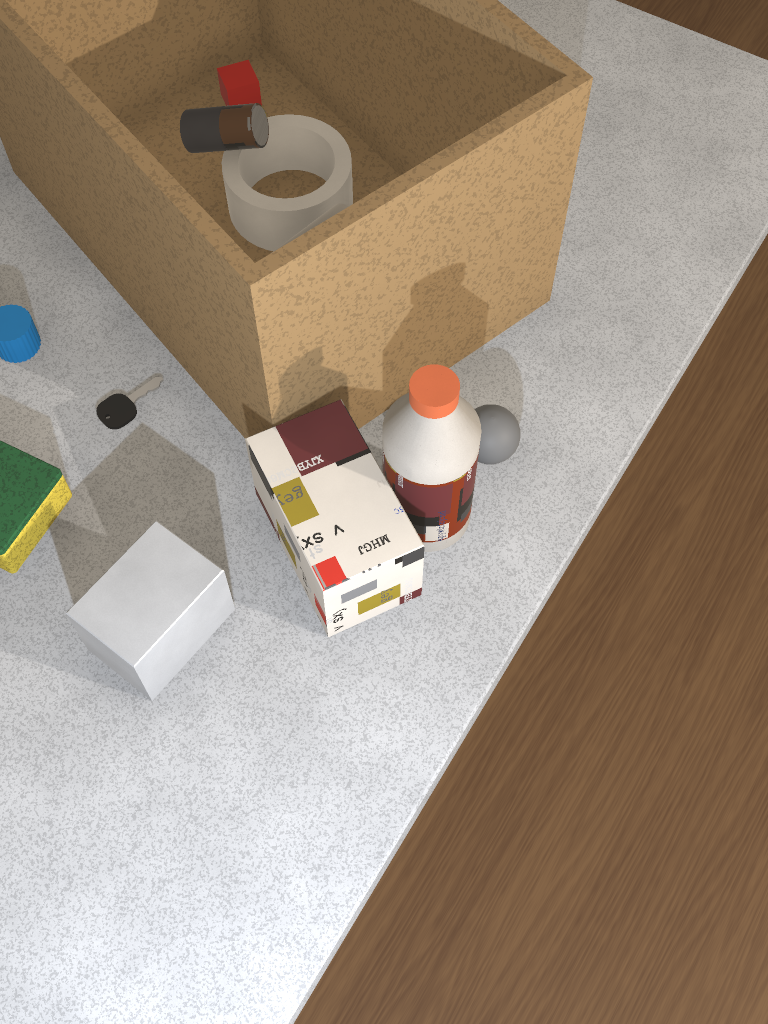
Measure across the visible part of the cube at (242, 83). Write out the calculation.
Physical size ≈ 3.2 cm
Endpoints: (220, 87), (258, 81)
Apparent size = sqrt((258 - 220)^2 + (87 - 81)^2) = 38 px
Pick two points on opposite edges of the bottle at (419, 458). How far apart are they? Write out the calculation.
Physical size ≈ 5.9 cm
Endpoints: (383, 458), (477, 458)
Apparent size = 477 - 383 = 94 px
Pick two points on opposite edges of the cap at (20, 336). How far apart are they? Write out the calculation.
Physical size ≈ 4.2 cm
Endpoints: (20, 306), (20, 362)
Apparent size = 362 - 306 = 56 px
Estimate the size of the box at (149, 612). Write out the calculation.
Physical size ≈ 9.6 cm
Endpoints: (104, 662), (201, 555)
Apparent size = sqrt((201 - 104)^2 + (662 - 555)^2) = 144 px
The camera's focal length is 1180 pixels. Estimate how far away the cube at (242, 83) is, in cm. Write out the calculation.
Distance = focal length * physical size / apparent size = 1180 * 3.2 / 38 = 99.4 cm
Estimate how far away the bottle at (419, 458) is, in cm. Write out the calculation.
Distance = focal length * physical size / apparent size = 1180 * 5.9 / 94 = 74.1 cm
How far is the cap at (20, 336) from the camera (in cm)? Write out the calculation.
Distance = focal length * physical size / apparent size = 1180 * 4.2 / 56 = 88.5 cm
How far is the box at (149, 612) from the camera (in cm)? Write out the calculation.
Distance = focal length * physical size / apparent size = 1180 * 9.6 / 144 = 78.7 cm
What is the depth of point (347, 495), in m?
0.75
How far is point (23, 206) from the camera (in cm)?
96.9
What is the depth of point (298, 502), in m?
0.75
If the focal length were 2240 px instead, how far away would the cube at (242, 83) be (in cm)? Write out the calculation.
Distance = focal length * physical size / apparent size = 2240 * 3.2 / 38 = 188.6 cm
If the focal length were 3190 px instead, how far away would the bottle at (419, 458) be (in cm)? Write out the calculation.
Distance = focal length * physical size / apparent size = 3190 * 5.9 / 94 = 200.2 cm
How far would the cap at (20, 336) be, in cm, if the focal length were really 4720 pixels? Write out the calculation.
Distance = focal length * physical size / apparent size = 4720 * 4.2 / 56 = 354.0 cm
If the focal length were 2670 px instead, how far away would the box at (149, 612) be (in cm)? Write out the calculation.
Distance = focal length * physical size / apparent size = 2670 * 9.6 / 144 = 178.0 cm
